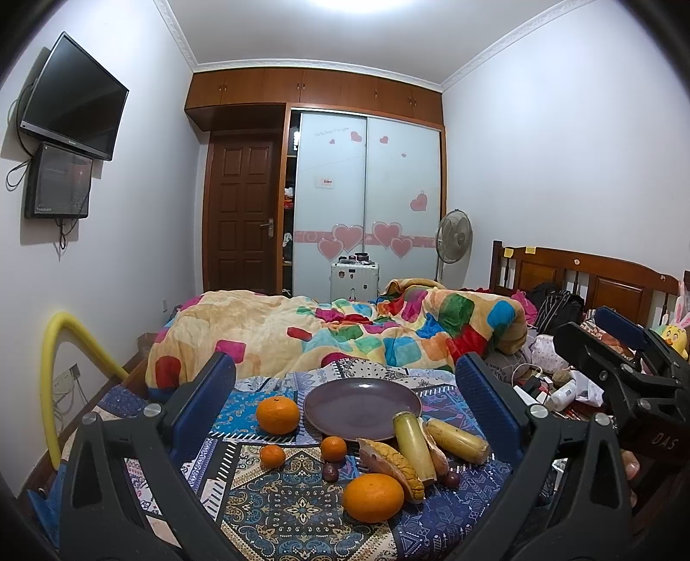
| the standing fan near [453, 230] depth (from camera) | 6 ft |
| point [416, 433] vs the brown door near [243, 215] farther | the brown door near [243, 215] |
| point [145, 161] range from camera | 4 ft |
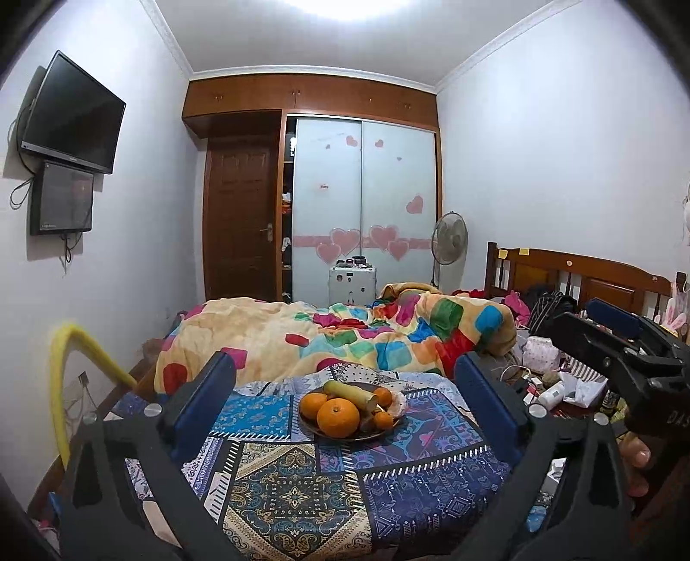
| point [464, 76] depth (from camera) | 6 ft |
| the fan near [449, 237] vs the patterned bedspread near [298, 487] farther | the fan |
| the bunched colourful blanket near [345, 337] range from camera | 3 ft |
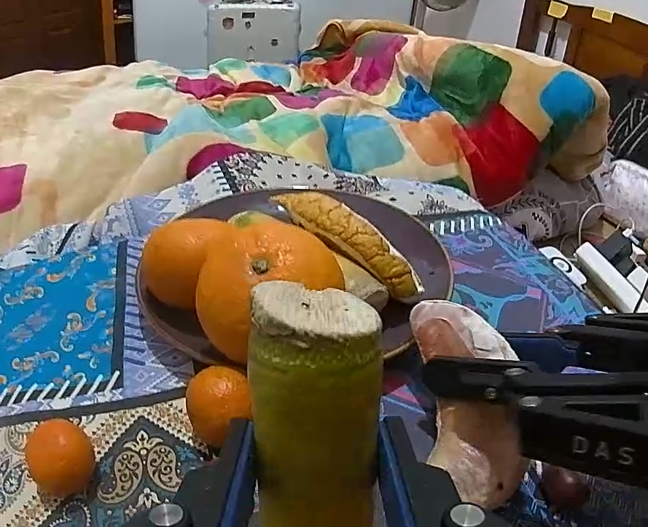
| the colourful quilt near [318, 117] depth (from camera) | 2 ft |
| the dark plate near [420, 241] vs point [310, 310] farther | the dark plate near [420, 241] |
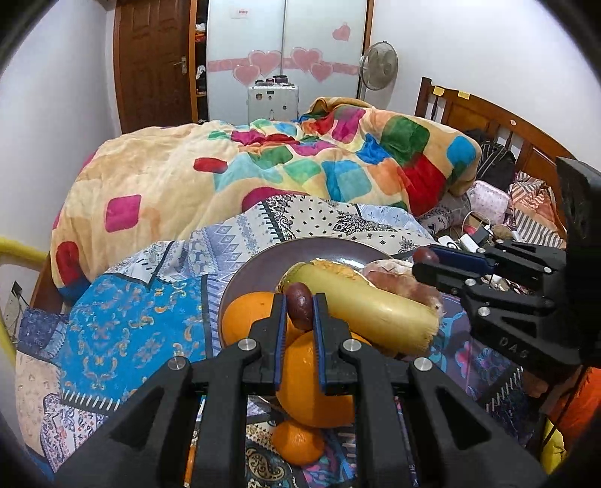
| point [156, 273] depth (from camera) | 1 ft |
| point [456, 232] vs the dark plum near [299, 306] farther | point [456, 232] |
